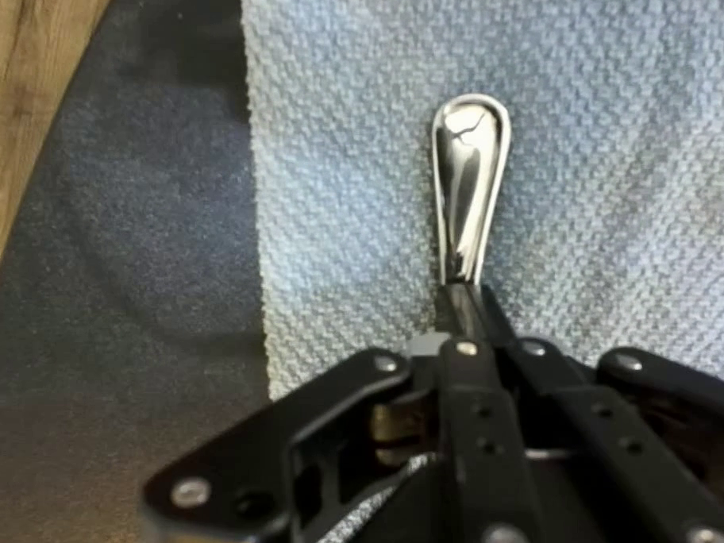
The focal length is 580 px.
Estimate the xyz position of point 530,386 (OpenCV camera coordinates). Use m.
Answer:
(0.033, 0.022, 0.114)

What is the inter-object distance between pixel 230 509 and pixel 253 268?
0.343 ft

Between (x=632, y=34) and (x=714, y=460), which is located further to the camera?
(x=632, y=34)

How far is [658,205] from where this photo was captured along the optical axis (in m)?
0.171

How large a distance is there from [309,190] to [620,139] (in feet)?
0.297

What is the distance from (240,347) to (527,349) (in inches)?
3.82

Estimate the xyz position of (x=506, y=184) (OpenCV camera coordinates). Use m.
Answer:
(0.042, -0.025, 0.170)

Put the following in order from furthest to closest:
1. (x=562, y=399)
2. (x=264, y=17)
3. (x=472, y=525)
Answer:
(x=264, y=17) > (x=562, y=399) > (x=472, y=525)

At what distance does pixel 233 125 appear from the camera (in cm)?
17.3

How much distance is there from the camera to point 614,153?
0.168 metres

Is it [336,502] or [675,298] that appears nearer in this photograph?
[336,502]

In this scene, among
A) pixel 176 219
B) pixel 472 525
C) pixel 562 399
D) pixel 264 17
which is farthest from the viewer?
pixel 176 219

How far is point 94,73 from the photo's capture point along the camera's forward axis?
17.3cm

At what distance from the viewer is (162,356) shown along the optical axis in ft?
0.623

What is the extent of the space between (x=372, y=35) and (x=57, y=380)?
0.149 meters

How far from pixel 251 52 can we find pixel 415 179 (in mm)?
58

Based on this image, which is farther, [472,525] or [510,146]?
[510,146]

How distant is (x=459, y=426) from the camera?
0.093m

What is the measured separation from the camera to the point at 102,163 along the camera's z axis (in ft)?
0.585

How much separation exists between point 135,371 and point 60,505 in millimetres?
59

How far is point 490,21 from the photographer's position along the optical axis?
0.526 ft

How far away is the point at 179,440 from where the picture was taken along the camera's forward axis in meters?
0.195

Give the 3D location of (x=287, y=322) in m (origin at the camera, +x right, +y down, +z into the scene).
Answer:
(-0.022, 0.015, 0.176)
